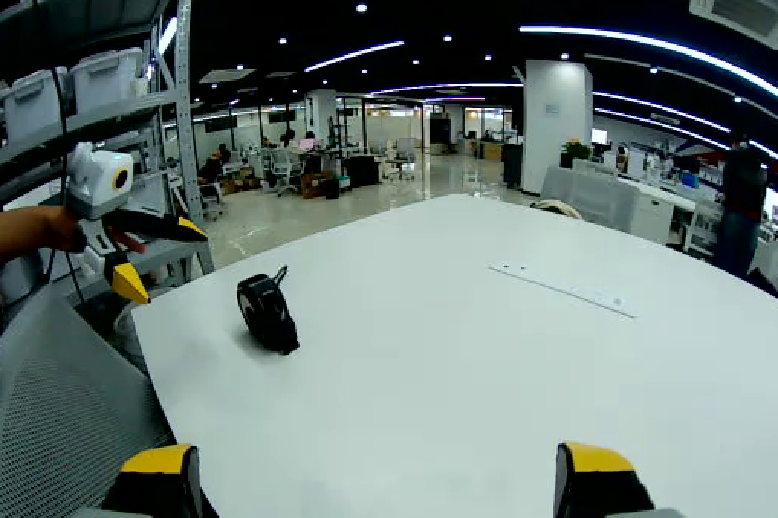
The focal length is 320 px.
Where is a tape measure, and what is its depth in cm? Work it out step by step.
Pixel: (269, 312)
Edges: (260, 274), (272, 350)
Span in the image = √((272 − 260)² + (350 − 274)²) = 77 px
Actual span ≈ 9.8 cm
Distance = focal length × actual span / span in the image = 320 × 9.8 / 77 = 40.7 cm
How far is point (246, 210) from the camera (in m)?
4.436
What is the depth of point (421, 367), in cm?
36.7
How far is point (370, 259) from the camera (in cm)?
65.6
